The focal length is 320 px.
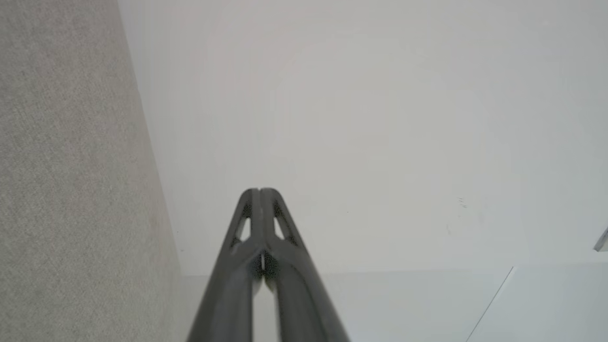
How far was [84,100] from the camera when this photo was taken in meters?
0.239

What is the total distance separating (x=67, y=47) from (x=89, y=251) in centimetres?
16.1

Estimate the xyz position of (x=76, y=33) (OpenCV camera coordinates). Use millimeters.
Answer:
(-181, -110, 229)

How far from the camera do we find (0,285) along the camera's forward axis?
0.159 metres

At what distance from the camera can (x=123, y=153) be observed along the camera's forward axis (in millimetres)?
313

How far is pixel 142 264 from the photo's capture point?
356 mm

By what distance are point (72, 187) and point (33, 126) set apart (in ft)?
0.189

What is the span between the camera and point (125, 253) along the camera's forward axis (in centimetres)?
30.9

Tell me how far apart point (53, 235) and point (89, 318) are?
0.087 meters

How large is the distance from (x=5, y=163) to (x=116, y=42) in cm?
19.6

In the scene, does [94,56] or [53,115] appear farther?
[94,56]

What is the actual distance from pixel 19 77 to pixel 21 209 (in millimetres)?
80

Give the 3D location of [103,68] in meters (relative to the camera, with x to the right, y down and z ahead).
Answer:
(-0.185, -0.094, 0.272)

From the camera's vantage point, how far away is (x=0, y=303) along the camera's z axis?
16.0 centimetres

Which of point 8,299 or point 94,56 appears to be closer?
point 8,299

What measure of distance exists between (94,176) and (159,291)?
0.224 m

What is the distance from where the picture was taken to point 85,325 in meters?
0.241

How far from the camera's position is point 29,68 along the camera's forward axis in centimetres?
17.7

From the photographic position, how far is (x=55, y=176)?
202 mm

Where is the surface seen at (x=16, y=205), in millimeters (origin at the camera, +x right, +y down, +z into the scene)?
(-167, 21, 169)
